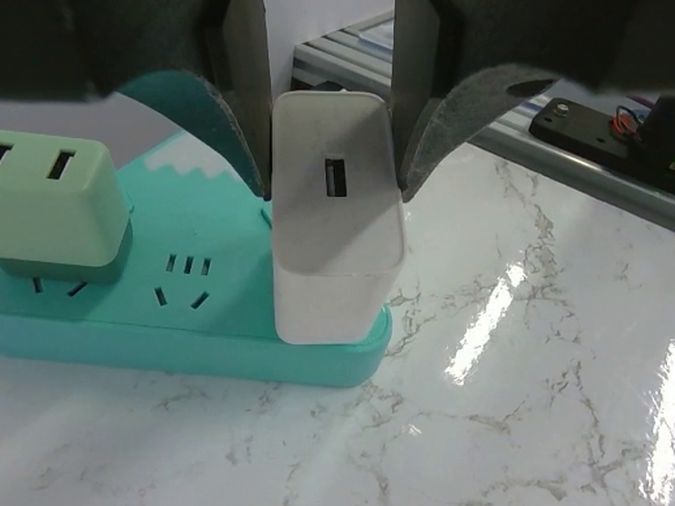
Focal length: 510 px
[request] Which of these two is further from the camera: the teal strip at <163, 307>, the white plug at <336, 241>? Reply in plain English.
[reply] The teal strip is further away.
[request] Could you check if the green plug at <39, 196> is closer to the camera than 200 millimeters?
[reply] Yes.
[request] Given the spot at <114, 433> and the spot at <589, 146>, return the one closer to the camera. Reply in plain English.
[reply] It looks like the spot at <114, 433> is nearer.
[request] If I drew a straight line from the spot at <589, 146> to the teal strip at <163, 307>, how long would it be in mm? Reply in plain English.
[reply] approx 328 millimeters
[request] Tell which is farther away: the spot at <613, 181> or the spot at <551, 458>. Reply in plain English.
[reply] The spot at <613, 181> is further.
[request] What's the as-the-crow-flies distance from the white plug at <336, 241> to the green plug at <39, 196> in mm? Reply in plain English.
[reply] It's about 89 millimeters.
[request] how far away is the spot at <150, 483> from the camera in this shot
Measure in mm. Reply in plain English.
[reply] About 159 millimeters.
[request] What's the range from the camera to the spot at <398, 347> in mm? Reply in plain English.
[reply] Its depth is about 215 millimeters.
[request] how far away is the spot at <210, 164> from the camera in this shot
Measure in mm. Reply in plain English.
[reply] Depth: 216 millimeters.
